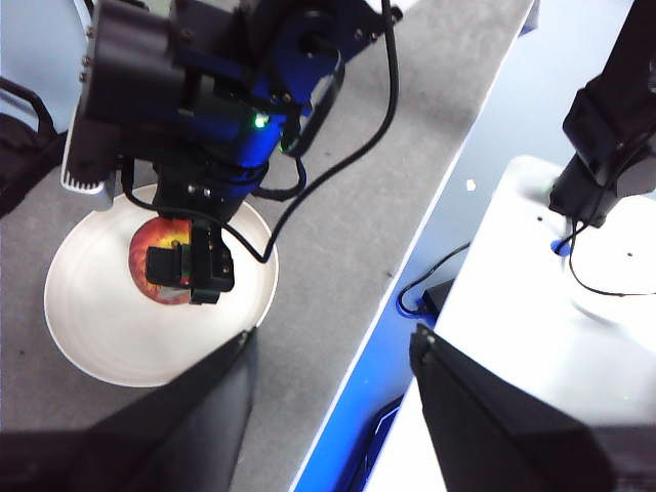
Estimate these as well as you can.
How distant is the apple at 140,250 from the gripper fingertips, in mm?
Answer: 276 mm
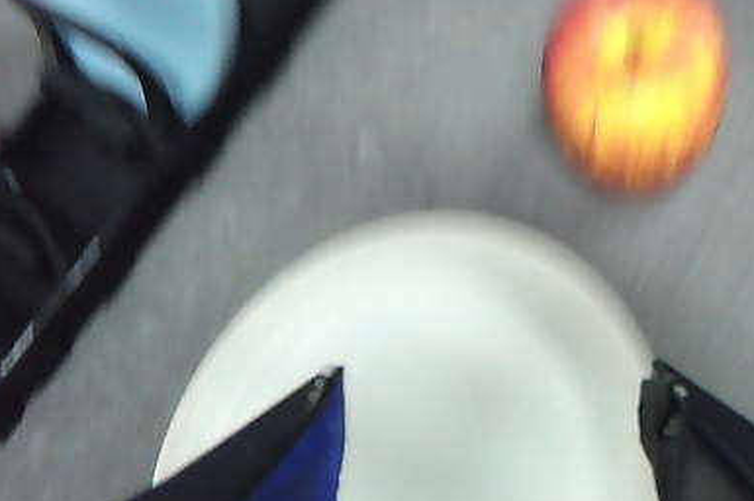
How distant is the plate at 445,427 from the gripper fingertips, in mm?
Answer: 220 mm
